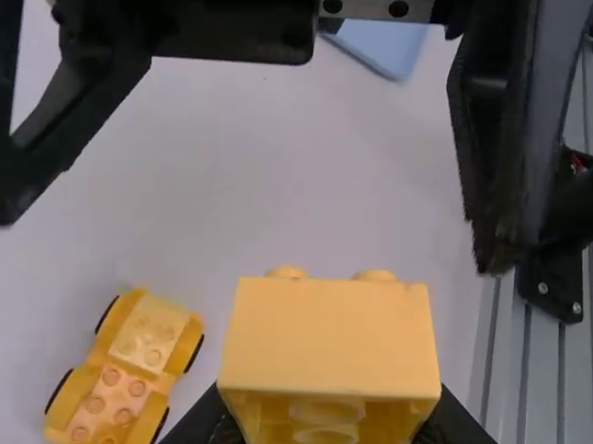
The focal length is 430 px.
Seen from the camera, the small yellow block located at 331,336 lies at a depth of 6.5 cm.
Looking through the camera, the surface at 303,29 is about 12.1 cm away.
From the camera, the surface at 313,228 is more distant than the surface at 146,245 by 5.8 cm.
Judging by eye, the surface at 87,416 is 23.7 cm from the camera.
Taking depth into account, the small yellow block located at 331,336 and the surface at 303,29 are 9.1 cm apart.
